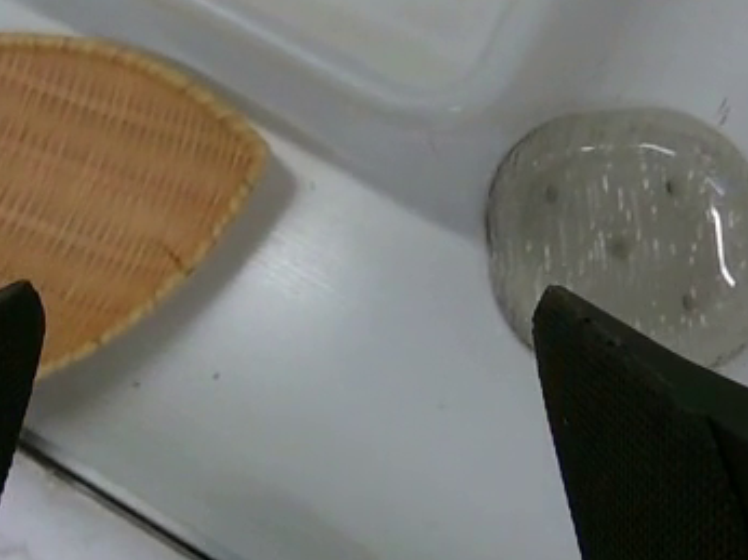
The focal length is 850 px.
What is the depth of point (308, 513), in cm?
44.4
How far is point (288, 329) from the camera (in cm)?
47.0
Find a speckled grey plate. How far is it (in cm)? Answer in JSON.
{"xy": [634, 208], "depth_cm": 46.0}
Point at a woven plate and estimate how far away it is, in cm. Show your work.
Location: (68, 165)
Opposite edges: (57, 368), (96, 41)
Span in pixels = sqrt((96 - 57)**2 + (368 - 41)**2) = 329 px
Real span ~ 19.1 cm
Depth = focal length * real span / span in pixels = 850 * 19.1 / 329 = 49.3 cm
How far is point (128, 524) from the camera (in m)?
0.450
